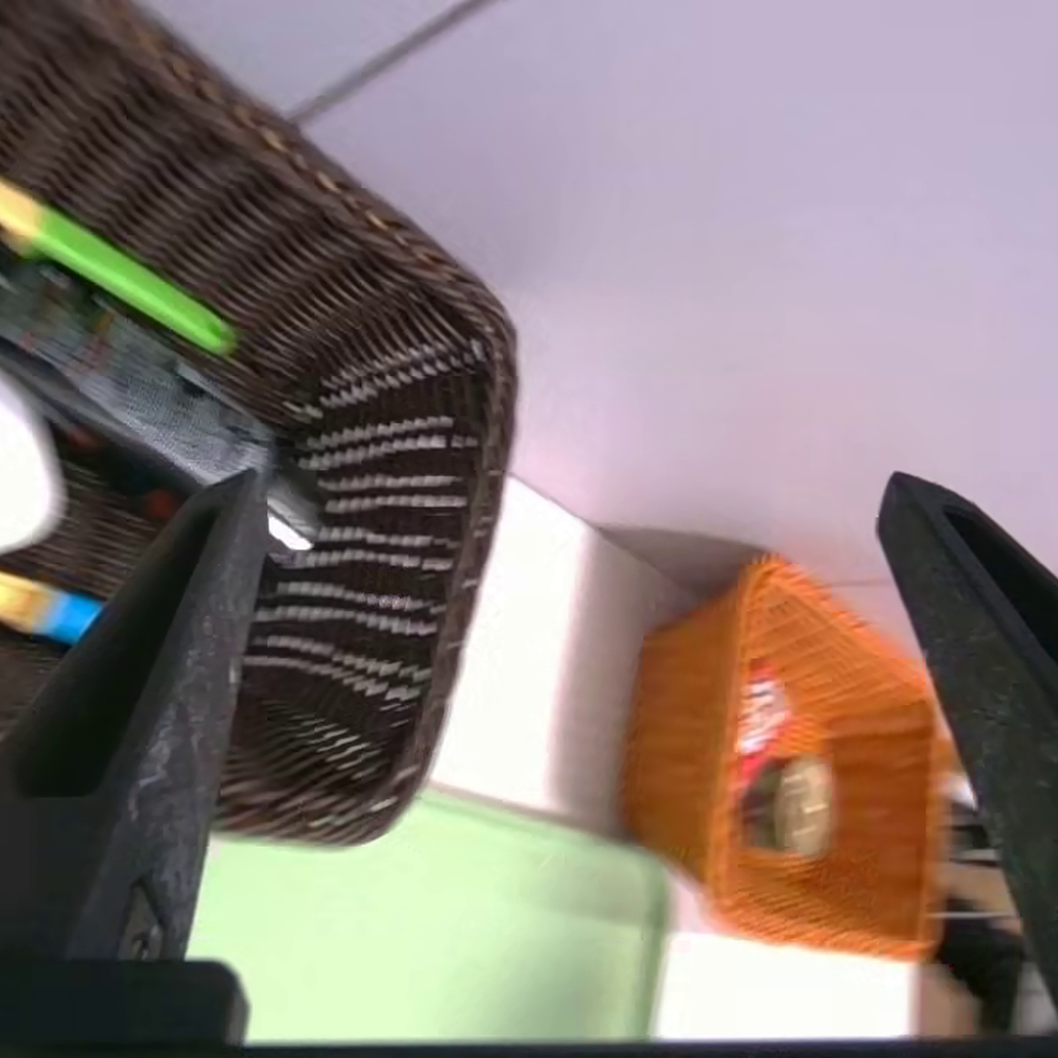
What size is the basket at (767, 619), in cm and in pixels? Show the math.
Physical span: about 19.2 cm
Edge pixels: (769, 939), (816, 585)
Apparent span = sqrt((816 - 769)^2 + (939 - 585)^2) = 357 px
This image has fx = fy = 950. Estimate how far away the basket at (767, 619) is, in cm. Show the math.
Distance from the camera = focal length * physical span / apparent span = 950 * 19.2 / 357 = 51.1 cm
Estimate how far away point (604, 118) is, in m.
0.261
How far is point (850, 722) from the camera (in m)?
0.691
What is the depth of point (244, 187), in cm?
29.7
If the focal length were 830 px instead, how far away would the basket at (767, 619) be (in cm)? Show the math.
Distance from the camera = focal length * physical span / apparent span = 830 * 19.2 / 357 = 44.6 cm
